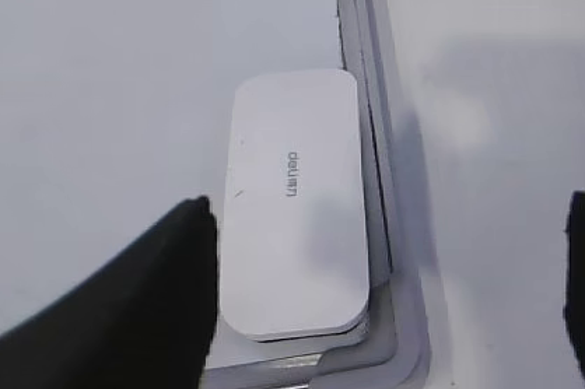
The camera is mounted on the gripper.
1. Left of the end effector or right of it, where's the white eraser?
Left.
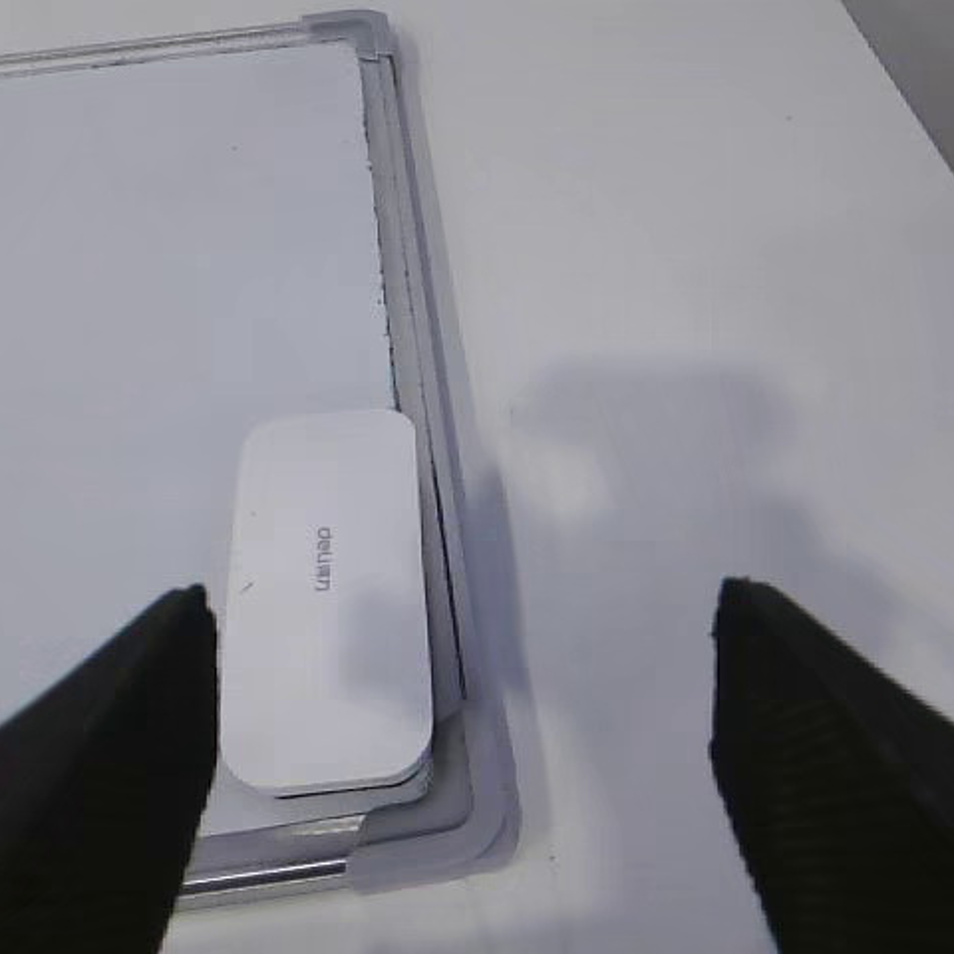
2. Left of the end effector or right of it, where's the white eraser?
Left.
